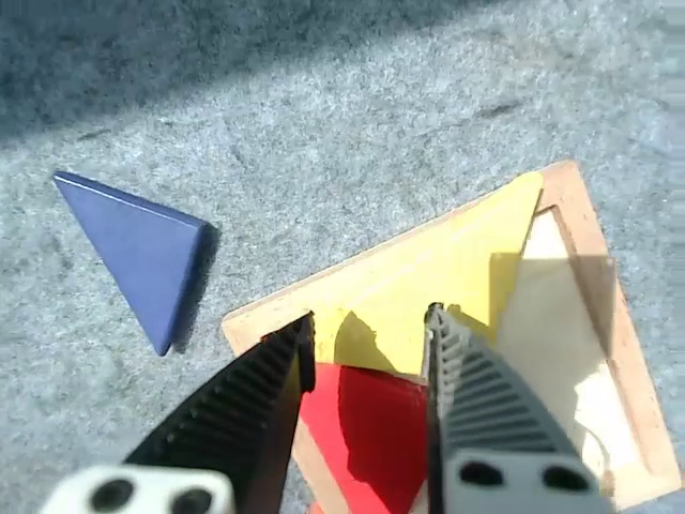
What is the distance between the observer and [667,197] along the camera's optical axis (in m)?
0.154

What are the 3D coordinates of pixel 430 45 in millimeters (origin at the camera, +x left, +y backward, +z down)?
(-26, -145, -63)

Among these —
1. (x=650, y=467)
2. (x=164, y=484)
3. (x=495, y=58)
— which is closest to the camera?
(x=164, y=484)

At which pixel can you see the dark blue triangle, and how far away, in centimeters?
(145, 252), 15.1 centimeters

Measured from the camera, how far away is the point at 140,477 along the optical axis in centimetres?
7.2

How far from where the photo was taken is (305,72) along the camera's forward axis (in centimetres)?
14.7

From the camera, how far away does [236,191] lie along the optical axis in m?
0.156

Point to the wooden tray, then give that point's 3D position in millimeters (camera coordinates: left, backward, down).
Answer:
(632, 364), at (-94, -159, 35)

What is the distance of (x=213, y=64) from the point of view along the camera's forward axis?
14.7 cm

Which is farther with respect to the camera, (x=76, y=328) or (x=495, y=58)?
(x=76, y=328)

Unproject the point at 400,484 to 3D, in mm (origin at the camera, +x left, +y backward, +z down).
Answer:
(-20, -171, 80)

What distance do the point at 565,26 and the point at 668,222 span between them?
7.0 centimetres

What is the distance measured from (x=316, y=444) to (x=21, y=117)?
0.142 meters

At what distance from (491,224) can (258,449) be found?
0.097m

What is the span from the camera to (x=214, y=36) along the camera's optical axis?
145mm

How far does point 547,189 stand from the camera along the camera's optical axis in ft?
0.477

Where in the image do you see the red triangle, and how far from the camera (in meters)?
(369,423), 0.165 meters

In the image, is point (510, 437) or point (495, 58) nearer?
point (510, 437)

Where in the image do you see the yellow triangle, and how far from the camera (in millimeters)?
(450, 268), 152 millimeters

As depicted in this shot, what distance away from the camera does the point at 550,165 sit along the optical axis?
150 millimetres

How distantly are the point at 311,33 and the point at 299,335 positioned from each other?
89 millimetres
